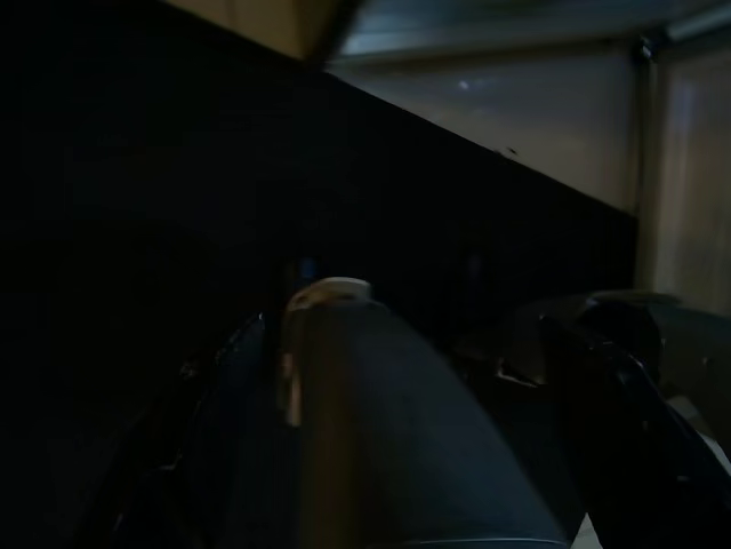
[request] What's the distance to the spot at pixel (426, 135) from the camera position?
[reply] about 66.6 centimeters
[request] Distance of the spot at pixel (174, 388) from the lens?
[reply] about 8.0 centimeters
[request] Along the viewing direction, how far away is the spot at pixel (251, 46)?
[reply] about 58.8 centimeters
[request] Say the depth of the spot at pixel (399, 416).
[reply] about 14.6 centimeters
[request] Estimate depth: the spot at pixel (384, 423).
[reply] about 14.3 centimeters
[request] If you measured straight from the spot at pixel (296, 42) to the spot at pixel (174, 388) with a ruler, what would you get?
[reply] about 59.0 centimeters
